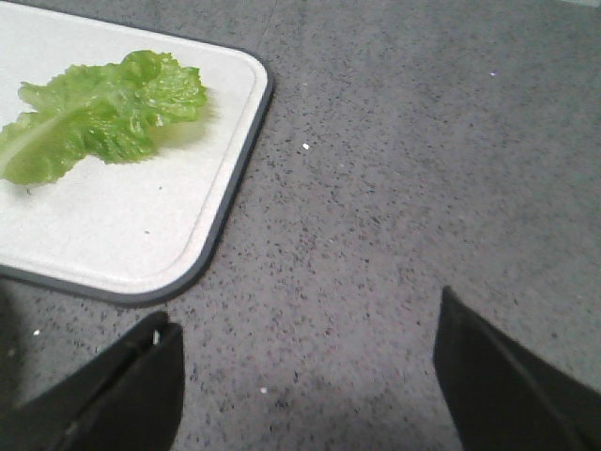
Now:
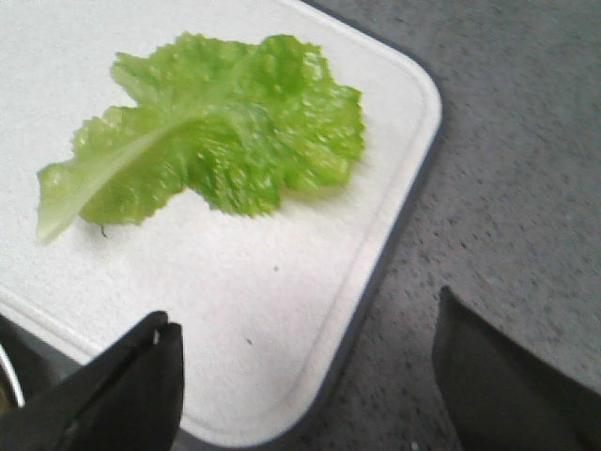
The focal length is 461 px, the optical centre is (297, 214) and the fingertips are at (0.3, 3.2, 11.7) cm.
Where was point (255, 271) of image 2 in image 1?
[145, 192]
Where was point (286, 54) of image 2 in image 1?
[147, 62]
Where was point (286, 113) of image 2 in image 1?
[149, 90]
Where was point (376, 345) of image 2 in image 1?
[243, 220]
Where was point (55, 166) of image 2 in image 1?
out of view
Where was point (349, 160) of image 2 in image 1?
[197, 107]
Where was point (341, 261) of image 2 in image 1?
[208, 175]
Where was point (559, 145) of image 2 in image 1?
[358, 83]
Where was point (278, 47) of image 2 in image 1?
[139, 57]
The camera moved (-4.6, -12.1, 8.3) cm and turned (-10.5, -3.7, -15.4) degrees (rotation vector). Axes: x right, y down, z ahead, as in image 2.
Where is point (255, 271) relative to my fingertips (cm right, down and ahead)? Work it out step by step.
Match in image 1: (145, 192)
Lens distortion: small
Corrected for the turn = (145, 192) rotated by (10.5, 3.7, 15.4) degrees = (195, 71)
Parallax in y = 71 - 271 = -200 px
Pixels from centre = 71 - 214 = -143 px
Depth = (focal length · move down - pixels from centre · move ahead) / parallax = (461 · (-12.1) - (-143) · 8.3) / (-200) = (-5578.1 - (-1186.9)) / (-200) = -4391.2 / (-200) = 22.0 cm
Right of the camera = (x - centre x) · depth / focal length = (255 - 297) · 22.0 / 461 = -2.0 cm
Down from the camera = (y - centre y) · depth / focal length = (271 - 214) · 22.0 / 461 = 2.7 cm
Offset = (right, down, depth) - fingertips = (-2.0, 2.7, 22.0) - (0.3, 3.2, 11.7) = (-2.3, -0.5, 10.3) cm
Would the fingertips close on that exact spot? no
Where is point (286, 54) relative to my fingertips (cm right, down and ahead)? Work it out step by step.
Match in image 1: (147, 62)
Lens distortion: small
Corrected for the turn = (147, 62) rotated by (10.5, 3.7, 15.4) degrees = (228, -69)
Parallax in y = -69 - 54 = -123 px
Pixels from centre = -69 - 214 = -283 px
Depth = (focal length · move down - pixels from centre · move ahead) / parallax = (461 · (-12.1) - (-283) · 8.3) / (-123) = (-5578.1 - (-2348.9)) / (-123) = -3229.2 / (-123) = 26.3 cm
Right of the camera = (x - centre x) · depth / focal length = (286 - 297) · 26.3 / 461 = -0.6 cm
Down from the camera = (y - centre y) · depth / focal length = (54 - 214) · 26.3 / 461 = -9.1 cm
Offset = (right, down, depth) - fingertips = (-0.6, -9.1, 26.3) - (0.3, 3.2, 11.7) = (-0.9, -12.3, 14.6) cm
Would the fingertips close on that exact spot? no
